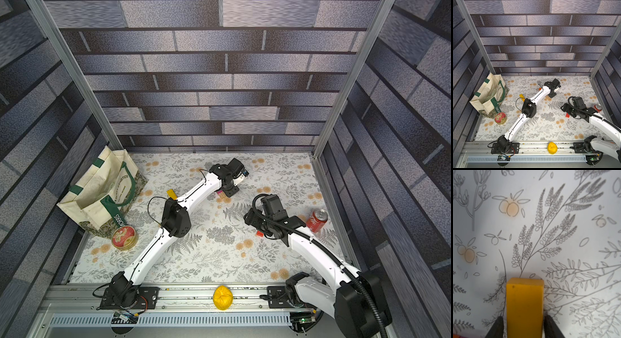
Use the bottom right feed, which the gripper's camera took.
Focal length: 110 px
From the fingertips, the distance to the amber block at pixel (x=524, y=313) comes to 15 mm.
